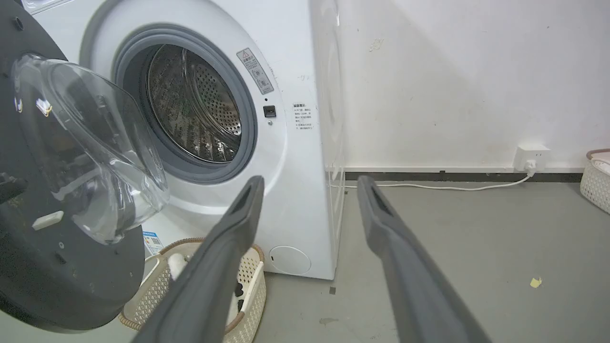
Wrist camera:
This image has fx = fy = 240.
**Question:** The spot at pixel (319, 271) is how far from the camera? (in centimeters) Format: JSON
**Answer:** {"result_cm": 60.1}

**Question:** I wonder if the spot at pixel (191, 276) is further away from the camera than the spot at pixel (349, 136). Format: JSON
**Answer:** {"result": false}

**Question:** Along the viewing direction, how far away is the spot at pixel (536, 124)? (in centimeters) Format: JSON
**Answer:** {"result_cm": 77.9}

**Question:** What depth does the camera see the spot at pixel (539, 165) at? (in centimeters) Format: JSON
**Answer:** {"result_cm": 80.5}

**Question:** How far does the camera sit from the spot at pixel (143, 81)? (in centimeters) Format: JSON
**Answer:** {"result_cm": 52.2}

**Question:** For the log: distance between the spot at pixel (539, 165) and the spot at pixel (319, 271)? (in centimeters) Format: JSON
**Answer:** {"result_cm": 87.9}

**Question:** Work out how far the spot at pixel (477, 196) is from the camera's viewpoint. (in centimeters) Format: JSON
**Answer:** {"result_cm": 85.6}

